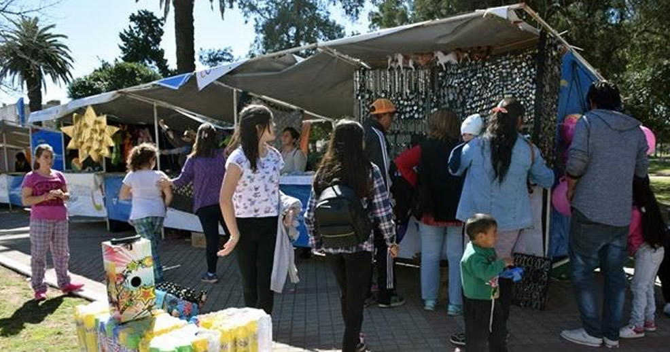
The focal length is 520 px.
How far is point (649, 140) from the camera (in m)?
4.301
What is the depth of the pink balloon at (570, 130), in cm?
507.4
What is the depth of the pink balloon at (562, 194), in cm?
466.0
